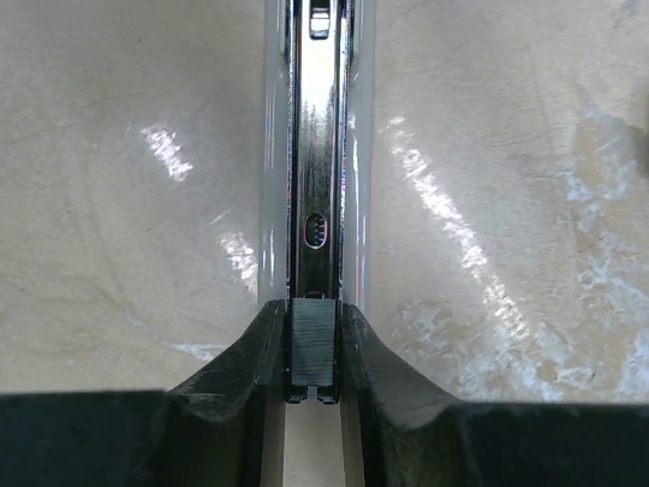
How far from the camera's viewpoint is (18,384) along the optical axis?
16.7cm

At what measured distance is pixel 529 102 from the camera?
15.0 centimetres

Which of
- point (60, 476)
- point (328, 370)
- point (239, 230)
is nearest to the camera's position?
point (60, 476)

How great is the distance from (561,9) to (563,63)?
16 mm

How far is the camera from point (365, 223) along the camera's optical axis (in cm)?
15.7

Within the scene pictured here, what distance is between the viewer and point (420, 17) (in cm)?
14.7

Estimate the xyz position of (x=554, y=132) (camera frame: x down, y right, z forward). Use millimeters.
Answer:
(-35, 73, 151)

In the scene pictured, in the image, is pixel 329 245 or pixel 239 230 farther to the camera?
pixel 239 230

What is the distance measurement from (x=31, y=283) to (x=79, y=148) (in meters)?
0.05

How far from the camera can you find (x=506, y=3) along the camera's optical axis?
14.6 cm

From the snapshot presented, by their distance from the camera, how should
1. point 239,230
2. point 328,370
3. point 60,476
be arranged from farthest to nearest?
point 239,230 → point 328,370 → point 60,476

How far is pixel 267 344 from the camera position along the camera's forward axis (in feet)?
0.34

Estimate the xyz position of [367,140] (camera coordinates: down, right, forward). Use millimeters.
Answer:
(-33, 14, 153)

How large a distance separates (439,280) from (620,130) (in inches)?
2.92

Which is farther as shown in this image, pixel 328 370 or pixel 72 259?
pixel 72 259

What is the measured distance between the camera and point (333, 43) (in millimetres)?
130

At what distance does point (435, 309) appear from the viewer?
0.16 metres

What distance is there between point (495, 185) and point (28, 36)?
15.7 cm

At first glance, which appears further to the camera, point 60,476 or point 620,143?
point 620,143

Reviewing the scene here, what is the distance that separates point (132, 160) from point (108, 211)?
19mm

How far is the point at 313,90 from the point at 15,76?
10.0 centimetres

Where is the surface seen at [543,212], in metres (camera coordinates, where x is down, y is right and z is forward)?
(-0.010, 0.072, 0.155)

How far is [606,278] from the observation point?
6.22 inches
